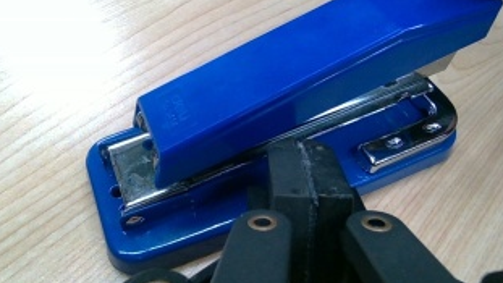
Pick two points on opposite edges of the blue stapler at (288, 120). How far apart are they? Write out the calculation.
Real span ~ 12.2 cm
Opposite edges: (97, 202), (473, 43)
Span in pixels = sqrt((473 - 97)**2 + (202 - 43)**2) = 408 px
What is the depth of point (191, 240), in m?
0.102
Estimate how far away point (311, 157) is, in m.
0.076
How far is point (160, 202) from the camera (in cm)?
10.1
